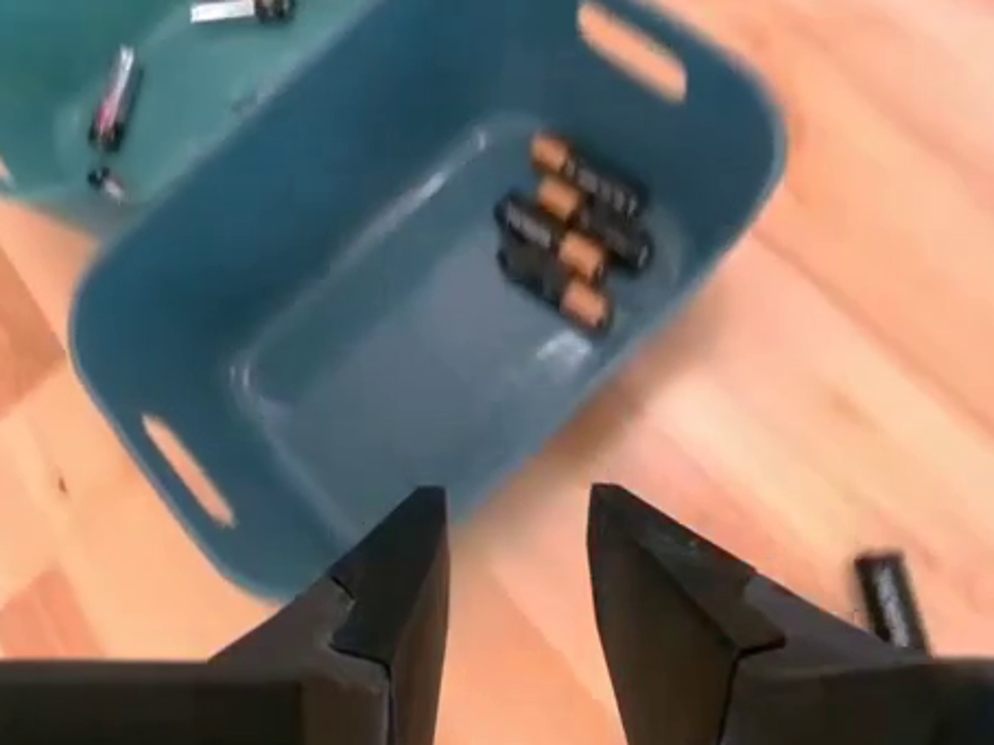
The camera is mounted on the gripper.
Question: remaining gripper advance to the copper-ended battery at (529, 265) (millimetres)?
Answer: About 176 mm.

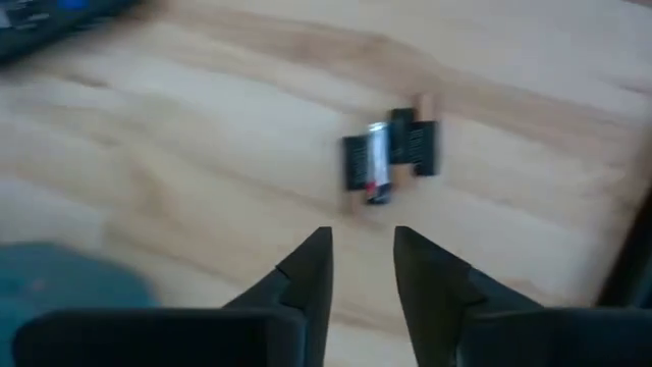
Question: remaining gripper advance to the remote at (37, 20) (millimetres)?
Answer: About 125 mm.

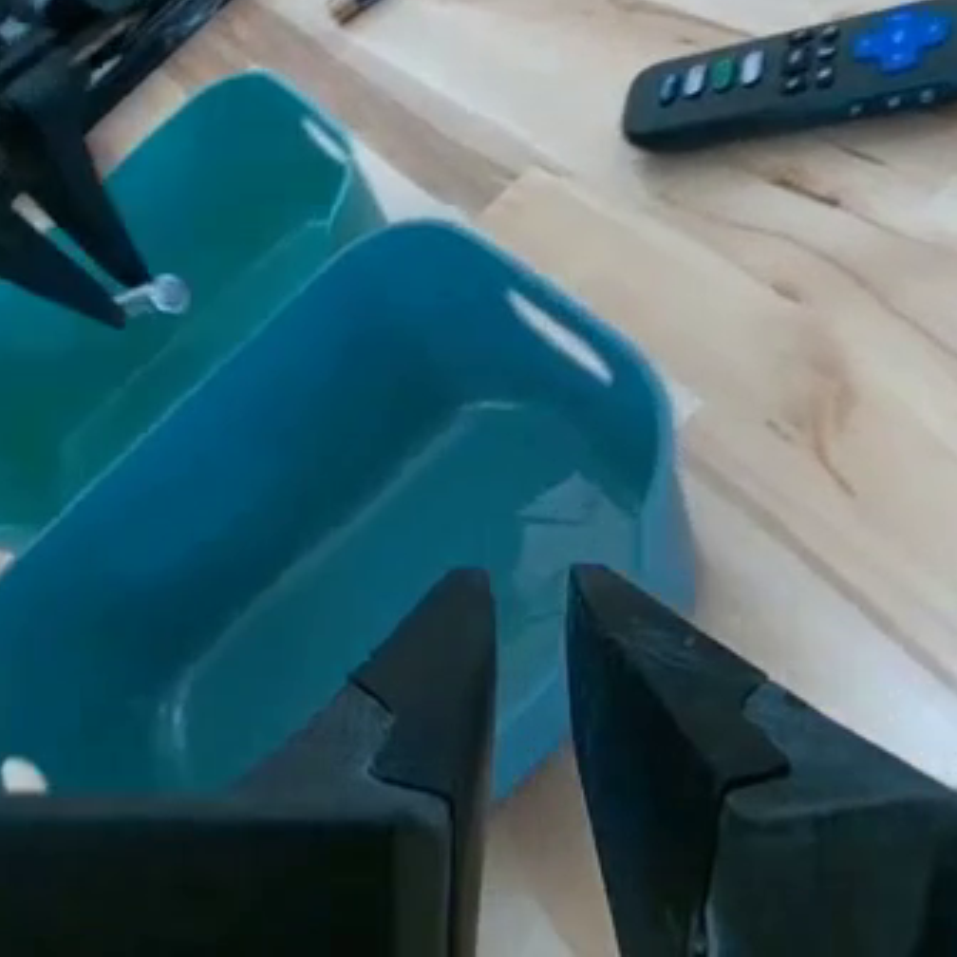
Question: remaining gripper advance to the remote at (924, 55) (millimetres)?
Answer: About 227 mm.

